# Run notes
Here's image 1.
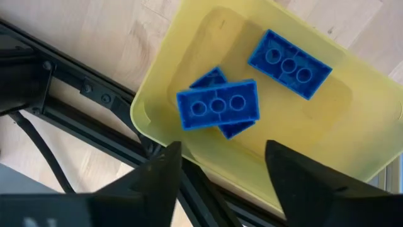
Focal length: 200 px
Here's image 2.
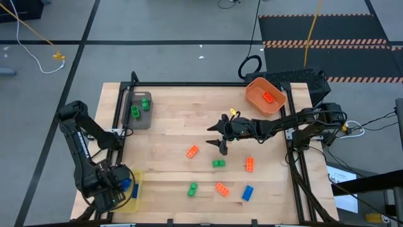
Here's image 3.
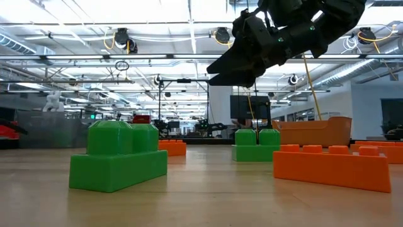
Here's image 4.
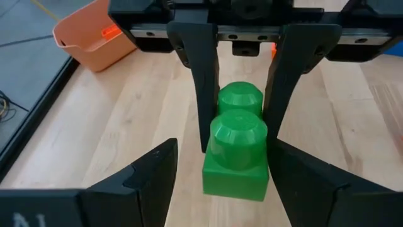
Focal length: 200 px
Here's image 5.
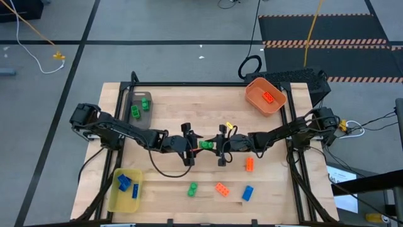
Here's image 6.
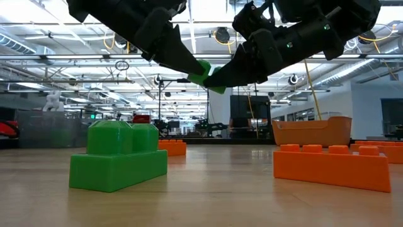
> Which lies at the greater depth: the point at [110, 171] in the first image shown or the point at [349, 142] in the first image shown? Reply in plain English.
The point at [110, 171] in the first image shown sits farther back.
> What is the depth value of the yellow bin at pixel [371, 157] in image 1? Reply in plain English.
About 19.5 centimeters.
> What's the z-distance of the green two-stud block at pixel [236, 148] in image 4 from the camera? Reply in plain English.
It's roughly 8.8 centimeters from the lens.
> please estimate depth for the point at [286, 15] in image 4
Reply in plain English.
Close to 12.0 centimeters.
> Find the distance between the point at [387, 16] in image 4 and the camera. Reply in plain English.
I'd estimate 10.2 centimeters.
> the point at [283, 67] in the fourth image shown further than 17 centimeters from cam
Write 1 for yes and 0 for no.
0
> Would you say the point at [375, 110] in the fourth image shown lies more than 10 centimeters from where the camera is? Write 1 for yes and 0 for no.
1
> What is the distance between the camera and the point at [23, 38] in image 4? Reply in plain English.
Approximately 253.1 centimeters.
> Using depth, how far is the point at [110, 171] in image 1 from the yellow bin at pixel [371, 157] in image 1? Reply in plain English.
The distance is about 29.7 centimeters.
